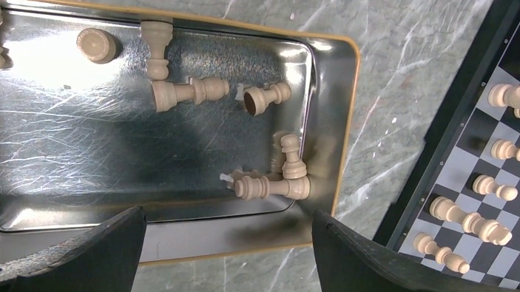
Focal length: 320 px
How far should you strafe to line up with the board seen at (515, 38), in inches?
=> 8.0 inches to the right
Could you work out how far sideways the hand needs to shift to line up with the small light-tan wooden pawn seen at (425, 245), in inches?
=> 6.2 inches to the right
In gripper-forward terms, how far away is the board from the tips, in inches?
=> 5.7 inches
